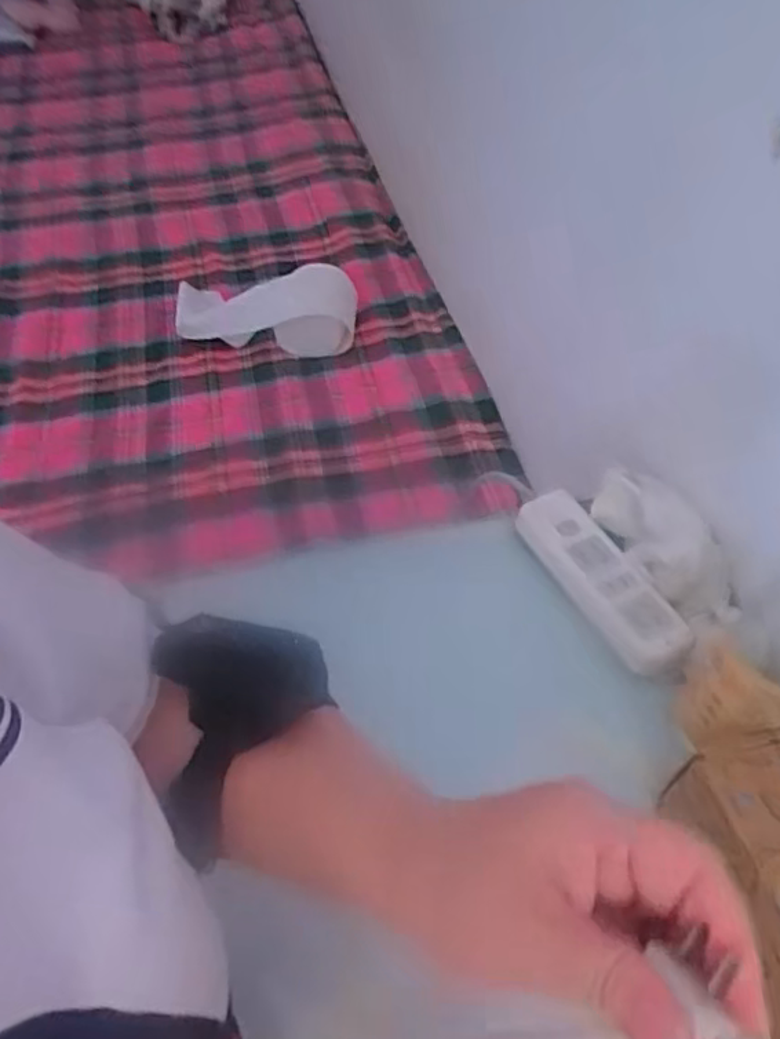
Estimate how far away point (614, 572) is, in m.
0.61
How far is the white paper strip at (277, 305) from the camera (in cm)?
117.0
